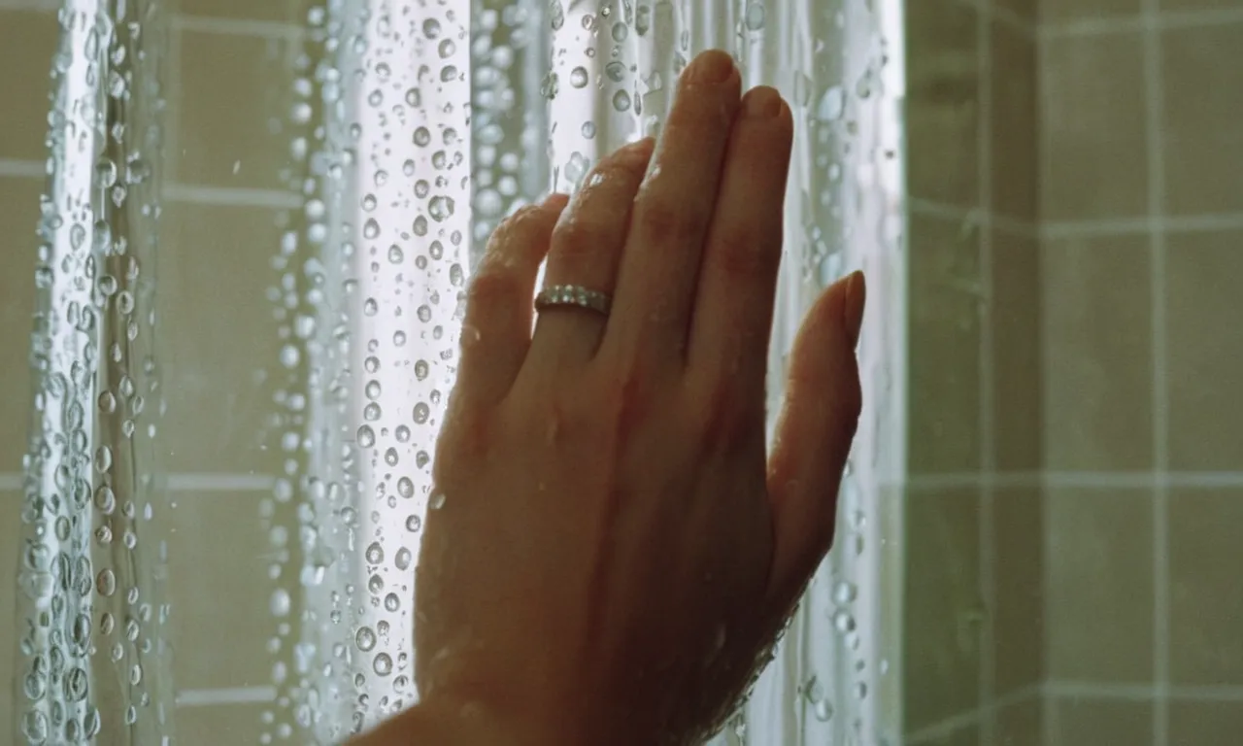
How far away from the viewer does the silver ring sit in metres? Answer in JSON.
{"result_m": 0.456}

For the log: distance between the silver ring at pixel (x=573, y=298) and the spot at pixel (x=112, y=234) in metres? Answer in JSON.
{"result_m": 0.177}

How far off is the spot at pixel (x=433, y=601) from whoever took this picture in metres? Answer in JSON.
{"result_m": 0.471}

Judging by depth only, is the spot at pixel (x=112, y=234) nearer to the viewer than the spot at pixel (x=724, y=136)? Answer in JSON.
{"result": false}

